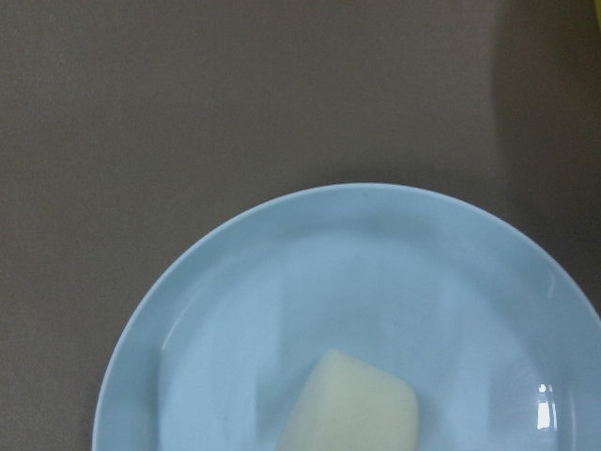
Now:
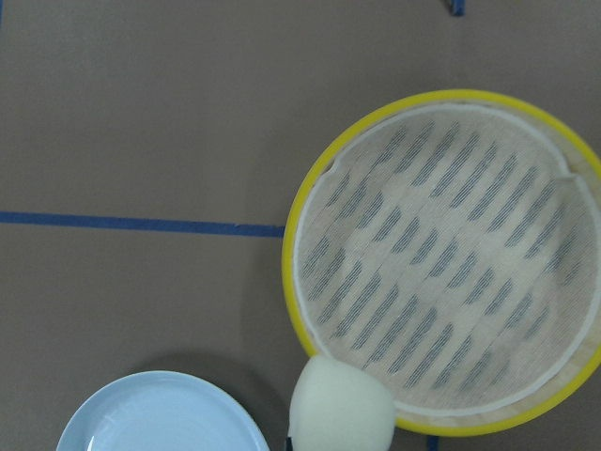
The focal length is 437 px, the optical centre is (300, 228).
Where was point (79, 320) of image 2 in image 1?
[137, 107]
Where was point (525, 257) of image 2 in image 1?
out of view
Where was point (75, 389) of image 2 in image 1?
[129, 257]
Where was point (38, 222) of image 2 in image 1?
out of view
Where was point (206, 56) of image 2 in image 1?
out of view
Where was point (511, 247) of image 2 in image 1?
out of view
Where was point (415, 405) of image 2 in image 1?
out of view
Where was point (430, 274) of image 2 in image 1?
out of view
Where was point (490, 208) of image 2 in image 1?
out of view
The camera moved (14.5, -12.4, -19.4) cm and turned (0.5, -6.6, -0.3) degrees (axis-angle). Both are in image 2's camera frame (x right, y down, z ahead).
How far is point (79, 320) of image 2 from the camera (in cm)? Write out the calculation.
In image 1: (137, 107)
Lens distortion: small
Corrected for the turn = (137, 107) rotated by (-0.5, 6.6, 0.3) degrees = (193, 115)
Disparity in y = 115 - 320 = -205 px
Pixels from centre = 115 - 228 = -113 px
Depth = (focal length · move down - pixels from centre · move ahead) / disparity = (437 · (-12.4) - (-113) · (-19.4)) / (-205) = (-5418.8 - 2192.2) / (-205) = -7611 / (-205) = 37.1 cm
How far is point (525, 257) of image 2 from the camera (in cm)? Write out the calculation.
In image 1: out of view, so can't triangulate
Depth ≈ 31.1 cm
